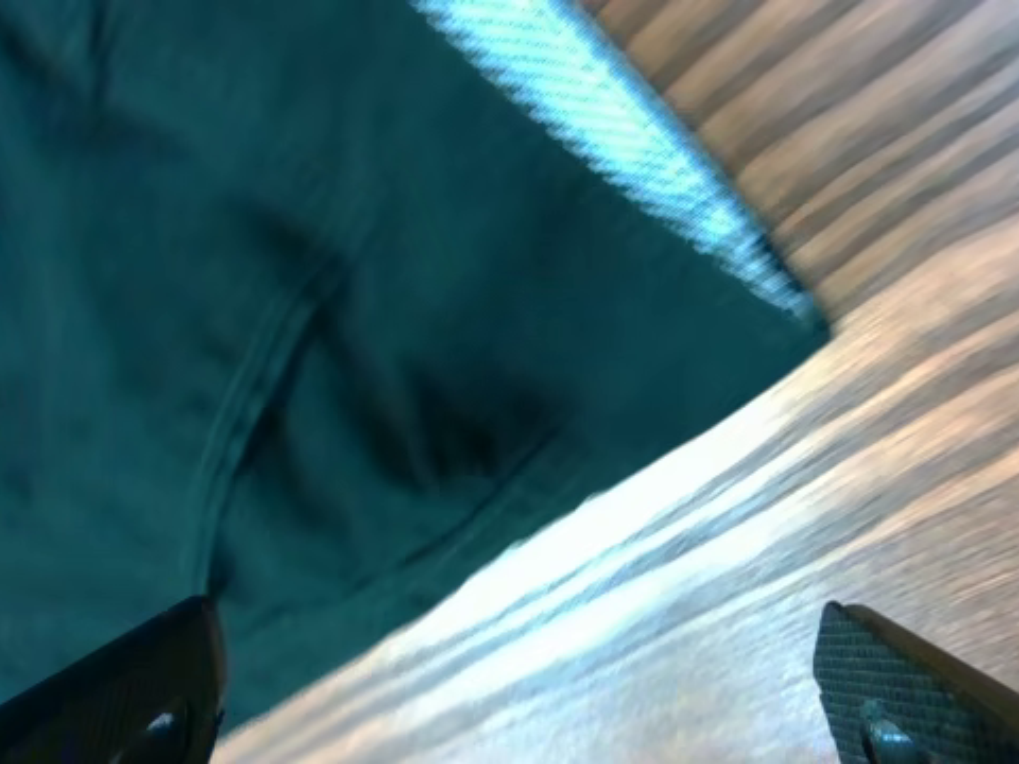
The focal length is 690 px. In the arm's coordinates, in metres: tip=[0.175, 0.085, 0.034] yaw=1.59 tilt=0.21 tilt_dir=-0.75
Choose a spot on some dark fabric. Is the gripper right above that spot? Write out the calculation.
Dark fabric: at (289, 332)
Spot straight below the gripper: (569, 436)
Offset right in the image ≈ -0.053 m
Offset up in the image ≈ 0.018 m
Image right, in the arm's axes = (cos(yaw), sin(yaw)) = (cos(1.59), sin(1.59)) = (-0.019, 1.000)
Image up, in the arm's axes = (-sin(yaw), cos(yaw)) = (-1.000, -0.019)
Move = offset right × image right + offset up × image up = -0.053 × (-0.019, 1.000) + 0.018 × (-1.000, -0.019) = (-0.017, -0.053) m
Target = tip + move = (0.175, 0.085) + (-0.017, -0.053) = (0.158, 0.032) m
Distance to move = √((-0.017)² + (-0.053)²) = 0.056 m
Lined up (within 0.02 m)? 0.056 ≥ 0.02, so no
